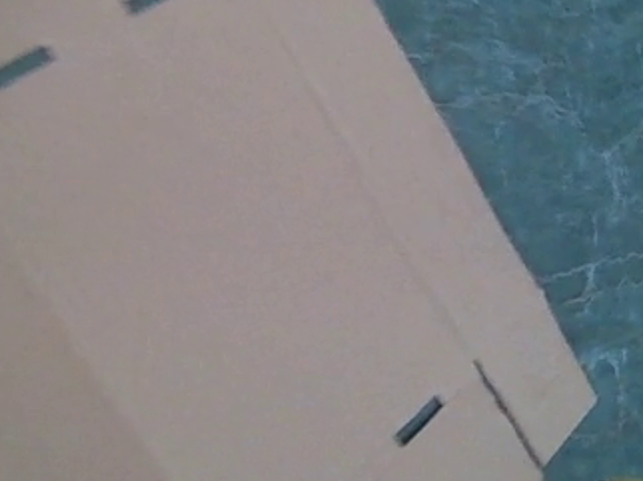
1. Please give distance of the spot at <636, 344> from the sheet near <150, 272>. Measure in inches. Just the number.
7.4
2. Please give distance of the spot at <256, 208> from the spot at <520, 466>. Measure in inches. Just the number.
4.8
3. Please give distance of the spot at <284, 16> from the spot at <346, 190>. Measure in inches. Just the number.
2.2
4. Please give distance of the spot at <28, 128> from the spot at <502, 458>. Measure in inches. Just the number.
6.9
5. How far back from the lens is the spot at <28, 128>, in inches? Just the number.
7.3
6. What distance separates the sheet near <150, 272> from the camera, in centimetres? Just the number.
20.0
